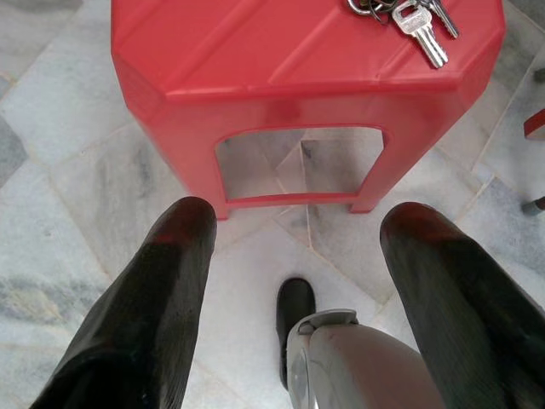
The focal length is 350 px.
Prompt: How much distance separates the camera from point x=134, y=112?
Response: 26.4cm.

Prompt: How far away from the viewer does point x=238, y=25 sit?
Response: 22.0cm.

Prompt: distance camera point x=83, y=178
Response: 67.1cm.

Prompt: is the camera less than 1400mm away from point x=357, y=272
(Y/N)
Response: Y.

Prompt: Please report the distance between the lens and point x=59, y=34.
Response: 71.4cm.

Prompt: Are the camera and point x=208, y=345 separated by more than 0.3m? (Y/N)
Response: Y.

